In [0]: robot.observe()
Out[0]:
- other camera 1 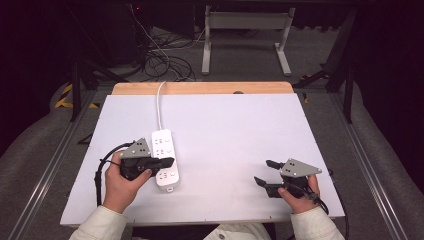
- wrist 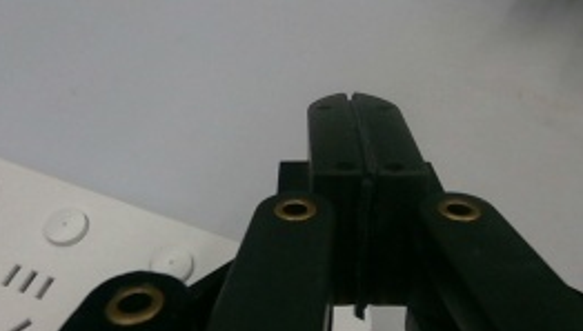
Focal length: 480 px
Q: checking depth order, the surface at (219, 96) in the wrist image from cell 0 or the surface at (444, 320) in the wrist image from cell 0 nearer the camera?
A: surface at (444, 320) in the wrist image from cell 0
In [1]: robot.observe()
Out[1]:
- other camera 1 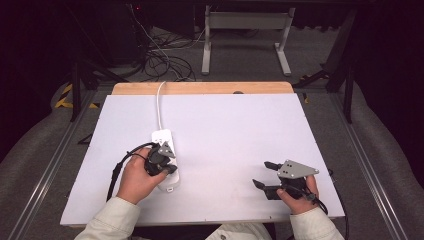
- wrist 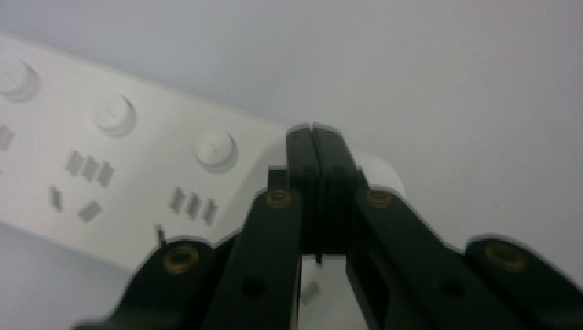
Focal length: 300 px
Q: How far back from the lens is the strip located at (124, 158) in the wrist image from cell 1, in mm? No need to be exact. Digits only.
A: 112
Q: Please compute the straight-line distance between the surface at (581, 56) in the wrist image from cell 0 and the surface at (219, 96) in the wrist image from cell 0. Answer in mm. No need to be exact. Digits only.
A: 234
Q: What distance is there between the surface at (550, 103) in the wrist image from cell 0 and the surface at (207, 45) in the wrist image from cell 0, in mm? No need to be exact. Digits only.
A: 205
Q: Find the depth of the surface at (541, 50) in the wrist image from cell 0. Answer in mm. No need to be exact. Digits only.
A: 304
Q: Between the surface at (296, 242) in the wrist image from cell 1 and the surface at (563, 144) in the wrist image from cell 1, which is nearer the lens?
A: surface at (296, 242) in the wrist image from cell 1
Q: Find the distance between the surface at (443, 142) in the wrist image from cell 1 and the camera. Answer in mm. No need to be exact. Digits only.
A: 144
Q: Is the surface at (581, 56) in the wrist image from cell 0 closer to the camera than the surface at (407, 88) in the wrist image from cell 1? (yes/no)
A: no
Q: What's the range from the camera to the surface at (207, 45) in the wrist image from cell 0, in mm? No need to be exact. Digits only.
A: 285
